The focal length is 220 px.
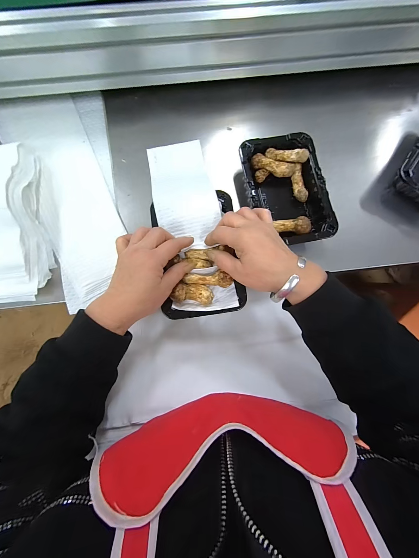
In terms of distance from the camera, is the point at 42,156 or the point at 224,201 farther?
the point at 42,156

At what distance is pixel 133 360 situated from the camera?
33.4 cm

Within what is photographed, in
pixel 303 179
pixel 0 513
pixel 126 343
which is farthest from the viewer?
pixel 303 179

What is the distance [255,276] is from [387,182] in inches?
13.64

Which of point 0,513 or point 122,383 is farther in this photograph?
point 122,383

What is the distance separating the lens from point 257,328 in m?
0.384

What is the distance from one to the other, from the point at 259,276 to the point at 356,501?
18.9 centimetres

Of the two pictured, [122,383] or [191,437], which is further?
[122,383]

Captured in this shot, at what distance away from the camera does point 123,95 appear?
16.55 inches

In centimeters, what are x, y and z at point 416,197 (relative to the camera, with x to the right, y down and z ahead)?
(36.2, -14.2, 38.0)

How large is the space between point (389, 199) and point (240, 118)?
335 mm

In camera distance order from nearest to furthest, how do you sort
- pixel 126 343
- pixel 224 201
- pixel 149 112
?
1. pixel 126 343
2. pixel 224 201
3. pixel 149 112

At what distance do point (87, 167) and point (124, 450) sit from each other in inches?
16.77

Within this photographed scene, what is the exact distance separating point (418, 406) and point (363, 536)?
0.139 m

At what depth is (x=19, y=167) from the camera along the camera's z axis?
0.339 m

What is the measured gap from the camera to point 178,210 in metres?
0.332

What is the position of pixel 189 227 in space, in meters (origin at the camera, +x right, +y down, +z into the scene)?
(-0.030, -0.079, 0.334)

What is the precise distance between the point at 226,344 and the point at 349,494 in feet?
0.784

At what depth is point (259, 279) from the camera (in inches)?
9.92

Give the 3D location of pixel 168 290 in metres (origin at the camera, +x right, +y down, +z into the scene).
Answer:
(-0.053, 0.015, 0.282)

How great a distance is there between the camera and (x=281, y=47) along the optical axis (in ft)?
1.581

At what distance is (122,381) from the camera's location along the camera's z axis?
322 mm

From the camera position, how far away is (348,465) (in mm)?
165
